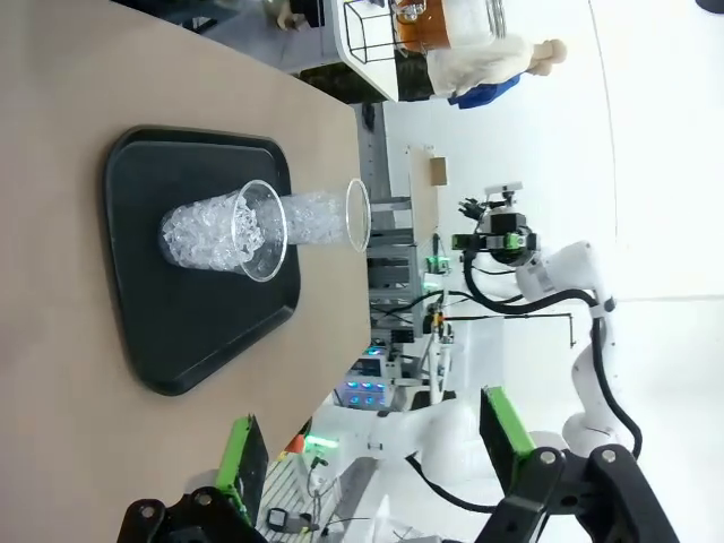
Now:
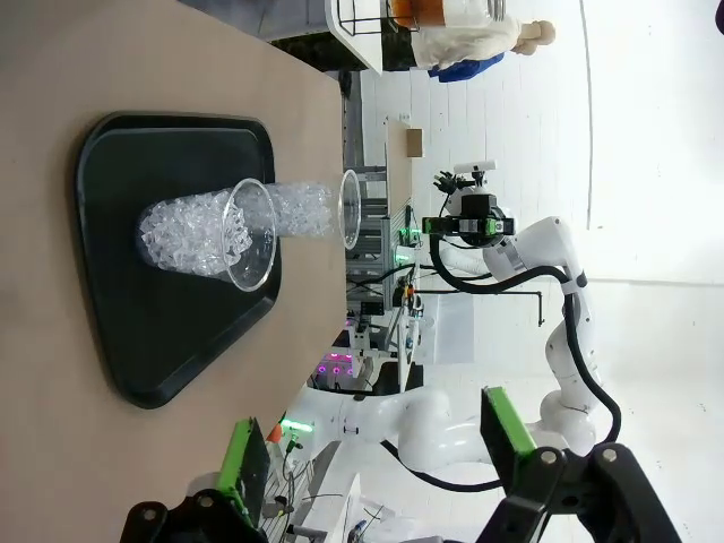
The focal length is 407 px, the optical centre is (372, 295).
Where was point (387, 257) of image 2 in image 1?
[415, 284]
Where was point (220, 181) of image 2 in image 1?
hidden
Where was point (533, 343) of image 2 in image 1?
[562, 367]
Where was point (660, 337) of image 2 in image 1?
[692, 354]
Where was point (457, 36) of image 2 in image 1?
[472, 61]
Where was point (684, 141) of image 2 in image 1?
[705, 153]
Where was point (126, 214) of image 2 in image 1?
[150, 216]
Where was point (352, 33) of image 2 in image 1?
[364, 61]
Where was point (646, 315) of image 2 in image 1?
[678, 332]
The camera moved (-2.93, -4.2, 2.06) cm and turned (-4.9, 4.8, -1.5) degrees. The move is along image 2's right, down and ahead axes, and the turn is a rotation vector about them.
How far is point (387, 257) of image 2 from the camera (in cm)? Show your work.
Match in image 1: (415, 284)
Lens distortion: small
With the camera's turn undone = (415, 284) rotated by (4.9, -4.8, 1.5) degrees = (382, 250)
Disparity in y = 250 - 257 = -7 px, too small to triangulate
Estimated depth ~ 221.7 cm
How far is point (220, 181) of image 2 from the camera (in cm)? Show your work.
Match in image 1: hidden, so can't triangulate
Estimated depth ~ 44.2 cm
